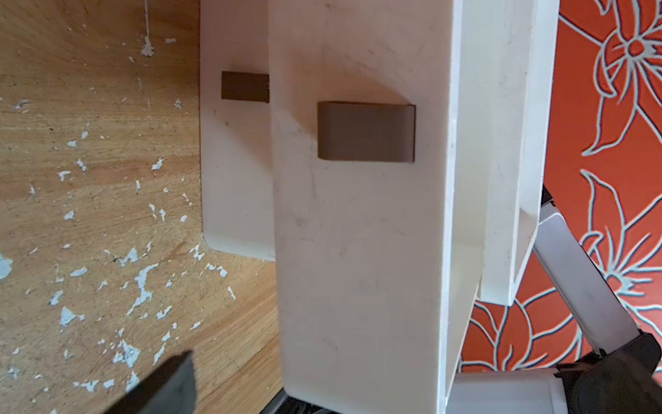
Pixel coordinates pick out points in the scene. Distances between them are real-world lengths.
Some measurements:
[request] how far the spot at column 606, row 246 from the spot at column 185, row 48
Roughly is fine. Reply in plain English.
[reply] It's about 75 cm.
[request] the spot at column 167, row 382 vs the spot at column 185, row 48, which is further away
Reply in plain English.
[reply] That would be the spot at column 185, row 48.
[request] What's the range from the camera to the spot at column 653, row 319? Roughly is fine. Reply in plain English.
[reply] Close to 68 cm.
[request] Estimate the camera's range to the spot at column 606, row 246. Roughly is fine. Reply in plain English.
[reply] 69 cm or so.
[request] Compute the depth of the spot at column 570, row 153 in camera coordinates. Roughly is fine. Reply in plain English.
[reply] About 70 cm from the camera.
